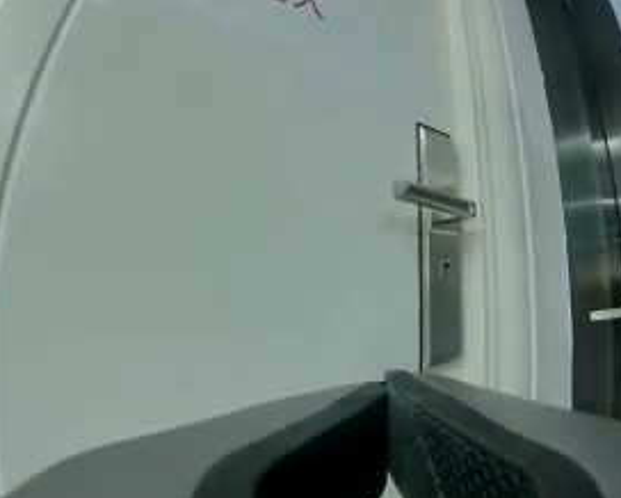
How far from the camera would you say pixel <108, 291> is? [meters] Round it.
0.27 m

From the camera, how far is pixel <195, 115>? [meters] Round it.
0.32 m

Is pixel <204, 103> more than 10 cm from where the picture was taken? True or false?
true

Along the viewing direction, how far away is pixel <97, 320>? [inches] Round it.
11 in

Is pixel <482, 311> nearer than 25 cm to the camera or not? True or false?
false

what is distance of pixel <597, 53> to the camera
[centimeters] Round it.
61 cm

